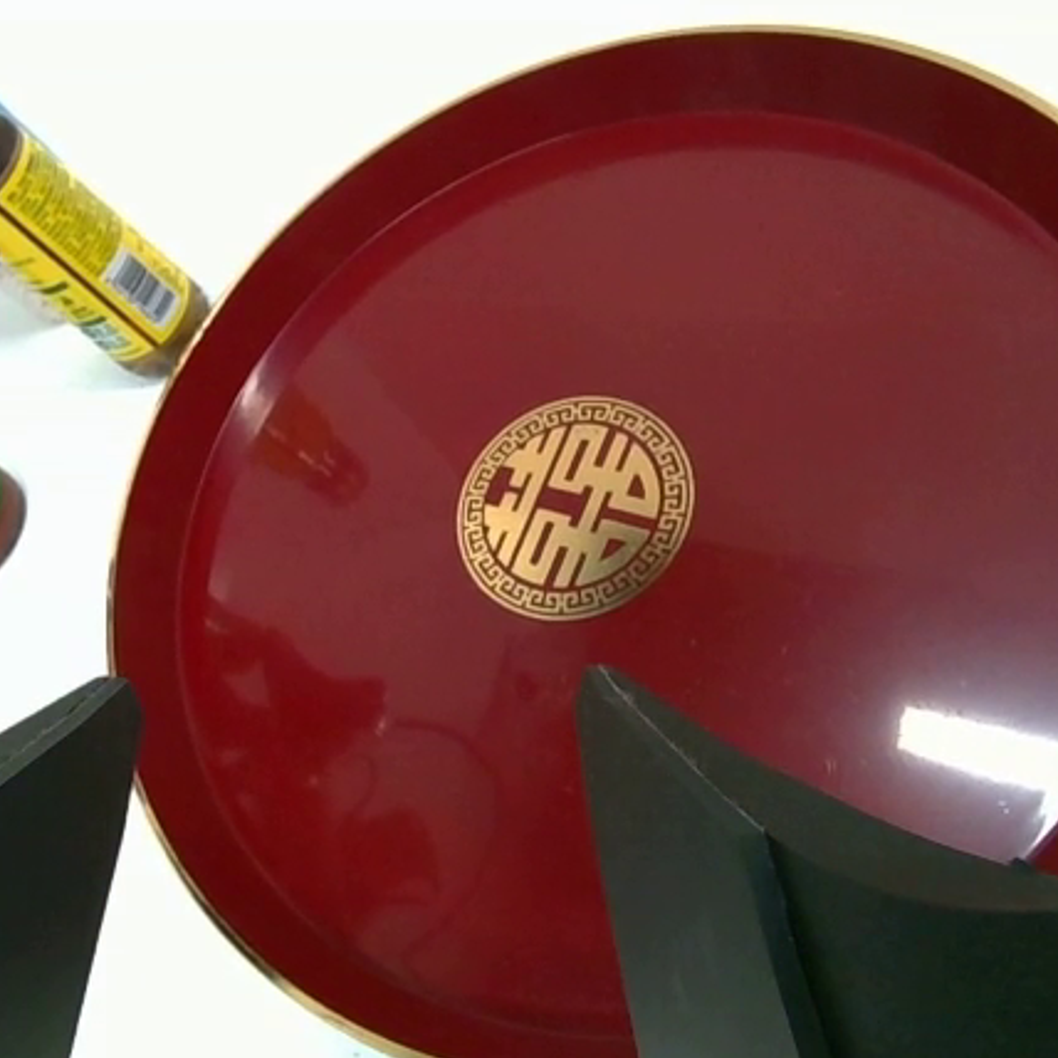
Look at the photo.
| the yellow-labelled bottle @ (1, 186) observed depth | 12.0 inches. |
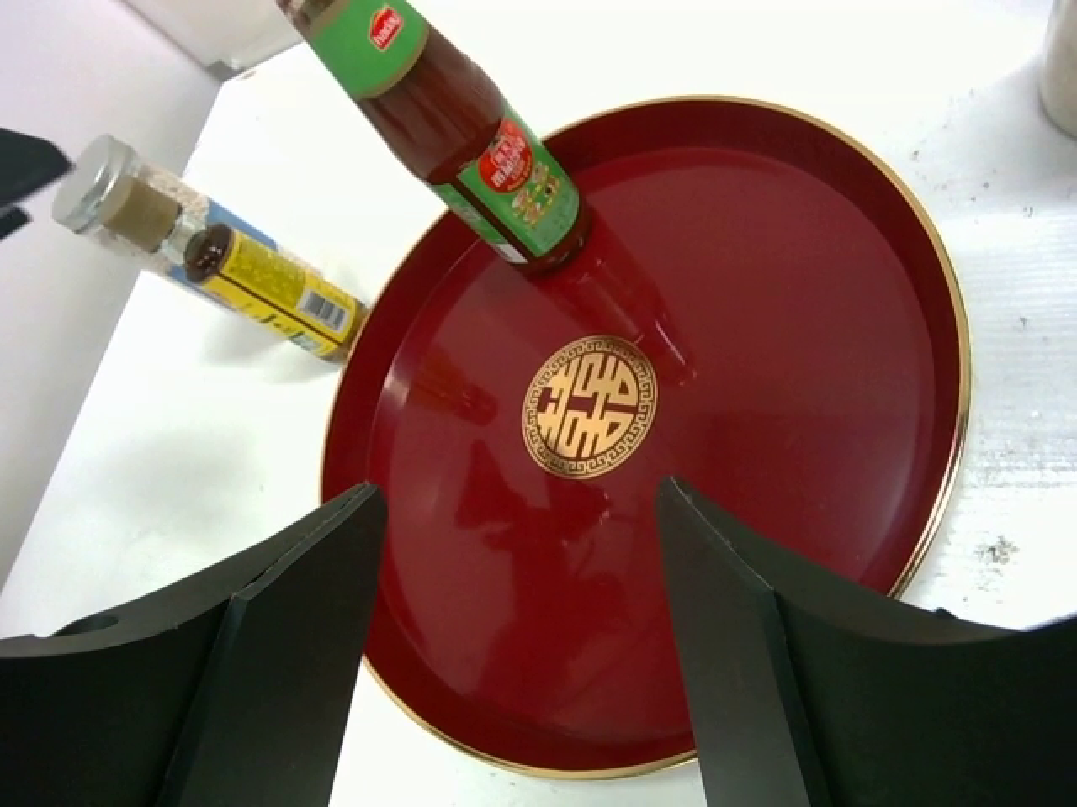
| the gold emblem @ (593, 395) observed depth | 12.1 inches. |
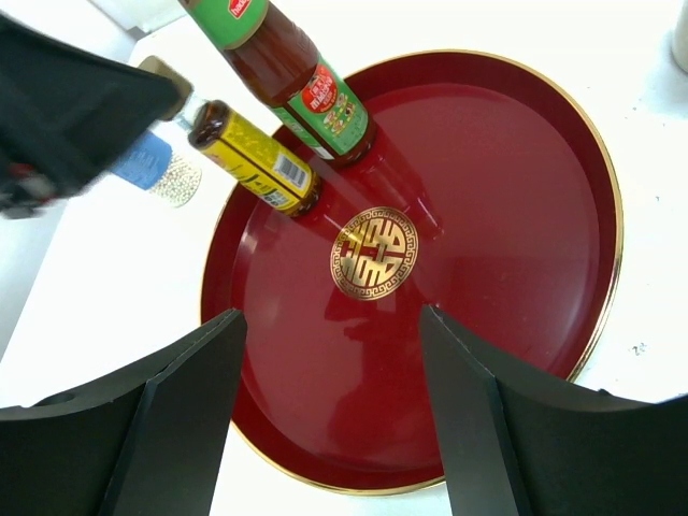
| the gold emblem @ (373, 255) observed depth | 11.8 inches. |
